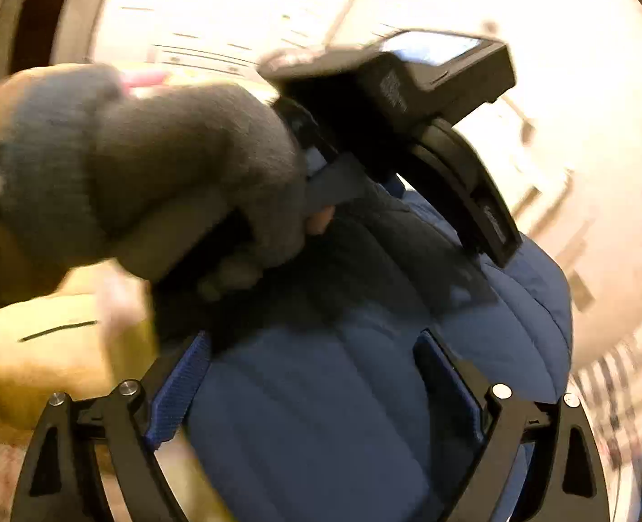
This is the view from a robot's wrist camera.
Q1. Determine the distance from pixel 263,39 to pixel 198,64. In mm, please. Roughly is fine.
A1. 502 mm

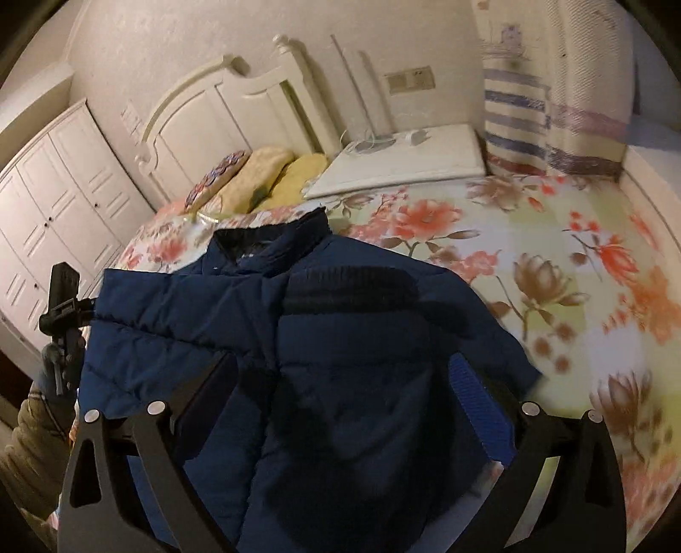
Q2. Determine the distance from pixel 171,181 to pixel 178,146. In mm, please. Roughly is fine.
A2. 369 mm

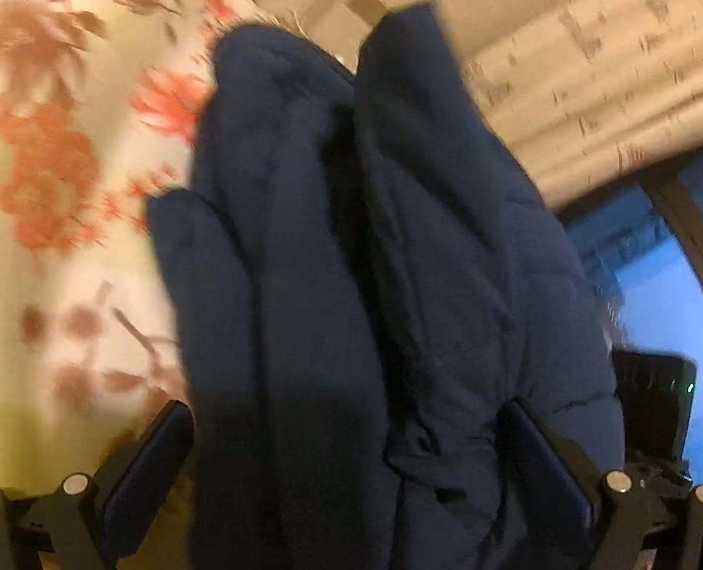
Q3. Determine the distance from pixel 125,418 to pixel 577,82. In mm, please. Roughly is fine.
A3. 1159 mm

